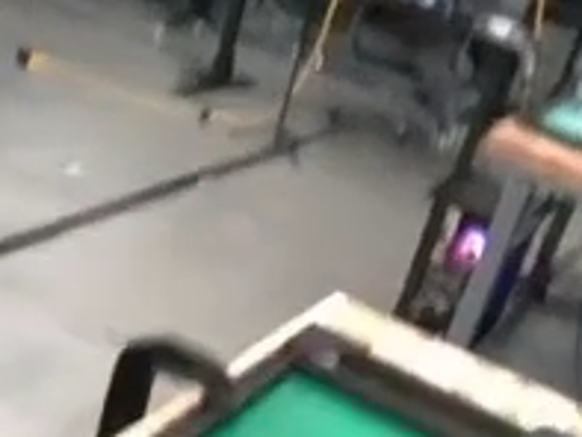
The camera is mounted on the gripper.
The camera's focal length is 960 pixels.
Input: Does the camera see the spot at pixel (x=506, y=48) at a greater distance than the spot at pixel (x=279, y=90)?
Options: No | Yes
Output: No
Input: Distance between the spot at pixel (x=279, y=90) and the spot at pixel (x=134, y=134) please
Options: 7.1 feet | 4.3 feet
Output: 4.3 feet
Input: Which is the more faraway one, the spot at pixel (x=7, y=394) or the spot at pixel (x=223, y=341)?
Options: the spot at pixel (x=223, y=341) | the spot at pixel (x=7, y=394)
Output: the spot at pixel (x=223, y=341)
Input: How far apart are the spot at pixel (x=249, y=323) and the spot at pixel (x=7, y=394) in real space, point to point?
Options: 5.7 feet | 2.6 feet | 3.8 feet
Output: 2.6 feet
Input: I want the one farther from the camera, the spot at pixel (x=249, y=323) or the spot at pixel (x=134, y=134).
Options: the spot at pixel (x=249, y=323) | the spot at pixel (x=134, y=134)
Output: the spot at pixel (x=134, y=134)
